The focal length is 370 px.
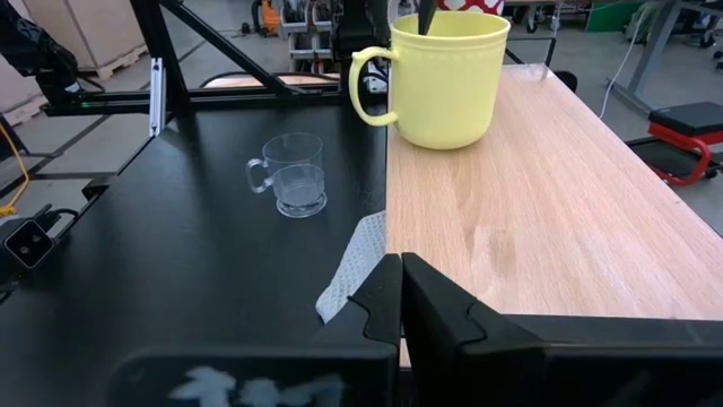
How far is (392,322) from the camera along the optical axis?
65 mm

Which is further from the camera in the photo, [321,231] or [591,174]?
[321,231]

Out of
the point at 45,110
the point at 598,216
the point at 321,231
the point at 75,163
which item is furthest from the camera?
the point at 75,163

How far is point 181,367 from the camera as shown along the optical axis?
0.035m

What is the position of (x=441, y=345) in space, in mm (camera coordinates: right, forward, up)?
(14, 65, -25)

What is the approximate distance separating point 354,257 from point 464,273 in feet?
0.667

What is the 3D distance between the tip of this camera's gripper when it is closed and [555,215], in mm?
165

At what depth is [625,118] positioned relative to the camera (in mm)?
2258

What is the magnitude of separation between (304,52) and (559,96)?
1892 mm

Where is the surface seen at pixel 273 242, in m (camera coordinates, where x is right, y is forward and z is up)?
(-0.106, 0.427, -0.045)

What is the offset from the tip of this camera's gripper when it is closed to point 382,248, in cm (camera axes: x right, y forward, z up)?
(0.8, 27.3, -2.8)

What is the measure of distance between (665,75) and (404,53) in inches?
138.43

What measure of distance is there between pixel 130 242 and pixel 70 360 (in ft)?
0.493

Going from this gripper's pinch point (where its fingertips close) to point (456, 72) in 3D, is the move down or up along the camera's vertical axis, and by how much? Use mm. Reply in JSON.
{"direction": "up", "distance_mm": 108}

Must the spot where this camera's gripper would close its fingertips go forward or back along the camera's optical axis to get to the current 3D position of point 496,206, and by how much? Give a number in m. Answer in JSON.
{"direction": "forward", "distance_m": 0.132}

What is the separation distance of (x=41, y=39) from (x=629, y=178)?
3.035ft

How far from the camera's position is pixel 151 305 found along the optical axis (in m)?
0.360

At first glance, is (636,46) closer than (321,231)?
No

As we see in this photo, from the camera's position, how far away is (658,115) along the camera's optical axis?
170.8 cm

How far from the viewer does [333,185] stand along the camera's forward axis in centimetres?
50.8

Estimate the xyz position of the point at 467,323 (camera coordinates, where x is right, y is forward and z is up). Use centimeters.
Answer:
(1.8, 6.4, -2.1)

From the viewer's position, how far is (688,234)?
0.211 m

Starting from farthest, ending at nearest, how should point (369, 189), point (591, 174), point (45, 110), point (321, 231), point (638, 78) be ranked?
point (638, 78)
point (45, 110)
point (369, 189)
point (321, 231)
point (591, 174)

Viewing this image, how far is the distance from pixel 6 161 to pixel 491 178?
3.128 meters

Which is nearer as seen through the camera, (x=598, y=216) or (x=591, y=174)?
(x=598, y=216)

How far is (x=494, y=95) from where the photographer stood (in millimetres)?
281

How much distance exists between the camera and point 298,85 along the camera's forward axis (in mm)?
746
